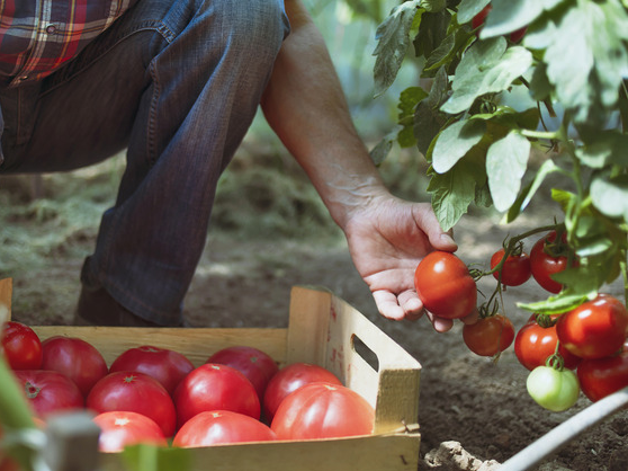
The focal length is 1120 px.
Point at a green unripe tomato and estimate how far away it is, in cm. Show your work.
Location: (553, 388)
Endpoints: (528, 379), (579, 396)
Span in the image = sqrt((579 - 528)^2 + (396 - 379)^2) = 54 px
True span: about 4.7 cm
Distance = focal length * true span / span in the image = 1120 * 4.7 / 54 = 97.5 cm
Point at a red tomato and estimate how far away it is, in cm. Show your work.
Location: (221, 429)
Endpoints: (175, 434), (270, 428)
Span in the image = sqrt((270 - 175)^2 + (434 - 428)^2) = 95 px
True span: about 8.9 cm
Distance = focal length * true span / span in the image = 1120 * 8.9 / 95 = 104.9 cm
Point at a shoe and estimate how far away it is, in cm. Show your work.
Location: (105, 311)
Endpoints: (77, 303), (161, 326)
Span in the image = sqrt((161 - 77)^2 + (326 - 303)^2) = 87 px
True span: about 11.6 cm
Distance = focal length * true span / span in the image = 1120 * 11.6 / 87 = 149.3 cm
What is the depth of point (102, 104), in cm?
140.9
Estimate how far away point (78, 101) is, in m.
1.398
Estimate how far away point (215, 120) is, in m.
1.342
